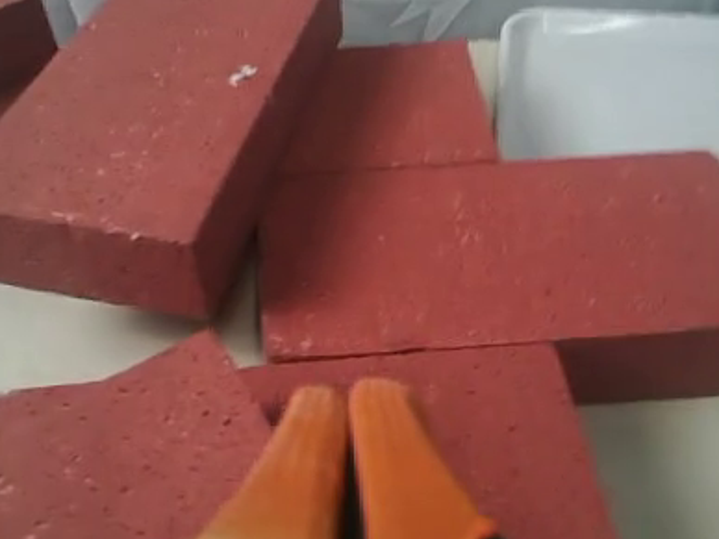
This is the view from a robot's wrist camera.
* **the red brick at pixel (632,262) L-R distance from jaws:** 12.9 centimeters right
* **lens-to-red brick at pixel (632,262) distance:** 41.5 centimeters
